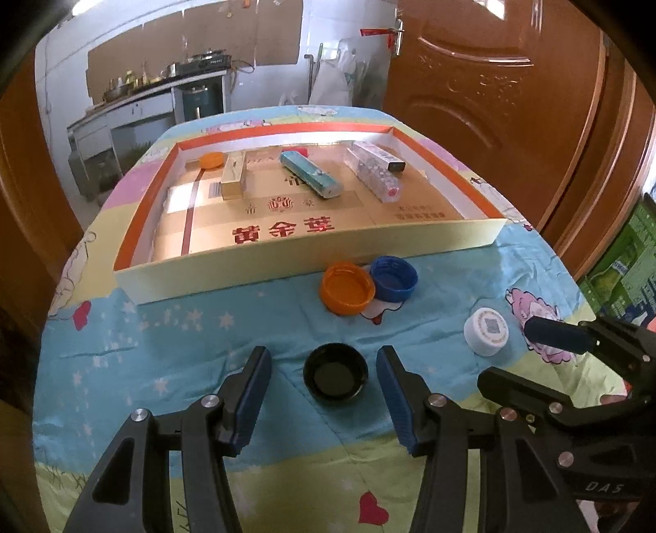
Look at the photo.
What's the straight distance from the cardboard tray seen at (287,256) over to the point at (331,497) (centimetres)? 12.8
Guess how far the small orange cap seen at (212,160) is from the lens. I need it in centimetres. 24.0
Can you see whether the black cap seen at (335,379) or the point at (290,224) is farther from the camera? point at (290,224)
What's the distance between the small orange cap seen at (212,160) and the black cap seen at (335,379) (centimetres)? 26.3
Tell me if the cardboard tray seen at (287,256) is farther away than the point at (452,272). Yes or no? No
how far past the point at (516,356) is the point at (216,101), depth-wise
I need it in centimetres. 104.7
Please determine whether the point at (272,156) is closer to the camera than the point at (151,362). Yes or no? No
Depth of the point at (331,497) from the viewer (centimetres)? 8.4
